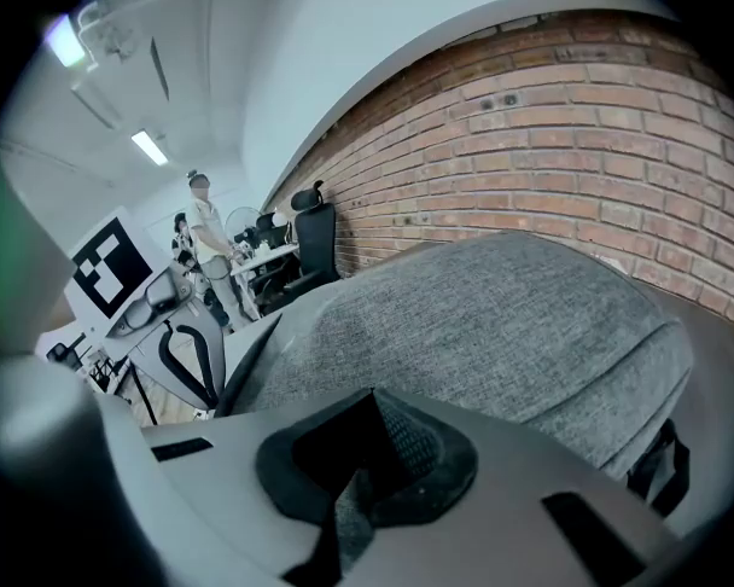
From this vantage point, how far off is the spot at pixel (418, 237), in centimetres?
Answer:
roughly 77.4cm
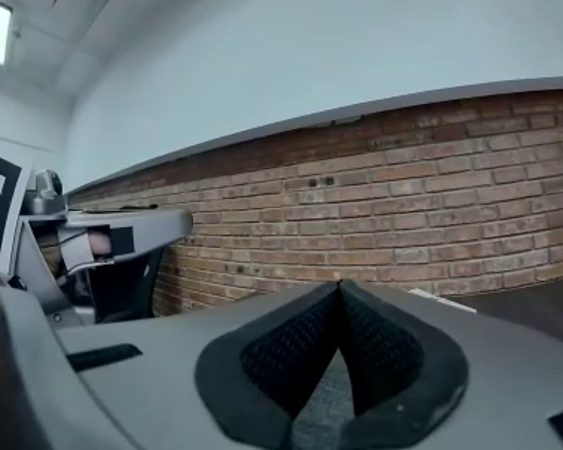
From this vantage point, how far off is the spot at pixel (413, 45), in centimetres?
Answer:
roughly 49.5cm
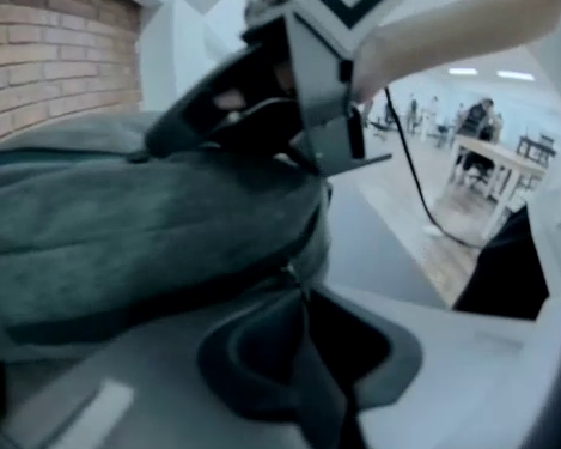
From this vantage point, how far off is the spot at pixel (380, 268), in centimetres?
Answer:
roughly 14.9cm
